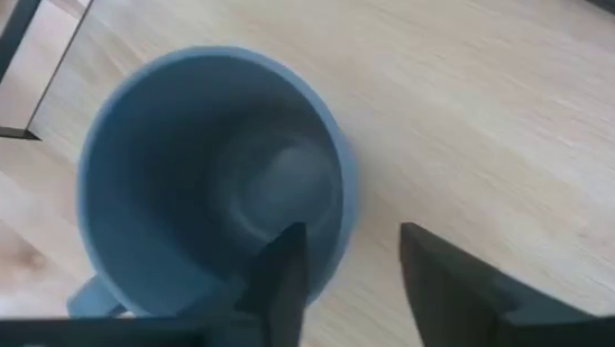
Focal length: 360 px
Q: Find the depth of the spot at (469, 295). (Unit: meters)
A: About 0.067 meters
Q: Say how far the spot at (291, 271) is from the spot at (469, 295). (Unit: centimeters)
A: About 3.6 centimeters
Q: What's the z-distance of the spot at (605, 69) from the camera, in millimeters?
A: About 158 millimeters
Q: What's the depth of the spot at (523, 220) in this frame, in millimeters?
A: About 163 millimeters
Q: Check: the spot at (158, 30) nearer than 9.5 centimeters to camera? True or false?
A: False
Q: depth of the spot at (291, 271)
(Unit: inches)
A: About 3.1 inches
